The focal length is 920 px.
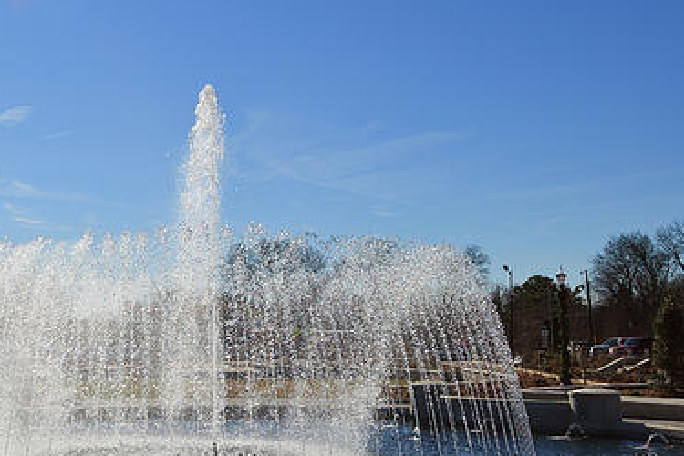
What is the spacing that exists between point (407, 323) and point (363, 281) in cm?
324

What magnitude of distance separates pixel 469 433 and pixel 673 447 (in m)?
4.95

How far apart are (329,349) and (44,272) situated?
12422 mm

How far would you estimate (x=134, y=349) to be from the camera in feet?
76.8

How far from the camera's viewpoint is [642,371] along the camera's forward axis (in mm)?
43988

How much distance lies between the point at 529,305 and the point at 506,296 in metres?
4.76

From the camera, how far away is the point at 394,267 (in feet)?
84.7

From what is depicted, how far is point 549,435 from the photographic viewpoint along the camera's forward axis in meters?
23.4

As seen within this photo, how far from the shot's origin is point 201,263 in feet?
73.9

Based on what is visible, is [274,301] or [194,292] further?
[274,301]

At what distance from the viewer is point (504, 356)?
19.5m

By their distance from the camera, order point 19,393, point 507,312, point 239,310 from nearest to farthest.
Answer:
point 19,393
point 239,310
point 507,312

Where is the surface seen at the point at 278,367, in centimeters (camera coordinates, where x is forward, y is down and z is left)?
(3523, 531, 253)

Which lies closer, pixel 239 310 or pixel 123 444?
pixel 123 444

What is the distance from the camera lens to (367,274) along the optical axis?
26448 millimetres

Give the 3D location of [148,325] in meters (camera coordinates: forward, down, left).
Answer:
(23.80, 2.58, 5.11)

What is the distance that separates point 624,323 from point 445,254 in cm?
6576

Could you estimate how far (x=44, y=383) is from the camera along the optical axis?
22.9 m

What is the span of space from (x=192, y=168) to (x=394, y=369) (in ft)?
74.5

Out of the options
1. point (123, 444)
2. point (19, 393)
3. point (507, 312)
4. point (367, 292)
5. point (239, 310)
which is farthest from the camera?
point (507, 312)

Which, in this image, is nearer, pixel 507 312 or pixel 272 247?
pixel 272 247

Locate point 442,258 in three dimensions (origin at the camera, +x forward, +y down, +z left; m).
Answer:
(23.26, 0.73, -2.37)

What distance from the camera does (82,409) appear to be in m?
25.9
